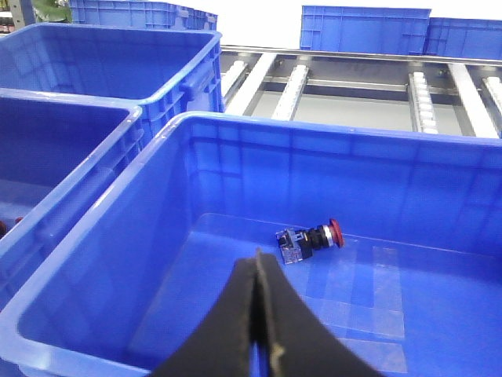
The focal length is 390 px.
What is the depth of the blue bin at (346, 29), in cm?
129.8
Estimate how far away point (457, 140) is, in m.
0.410
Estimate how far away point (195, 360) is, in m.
0.066
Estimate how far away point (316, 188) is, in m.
0.490
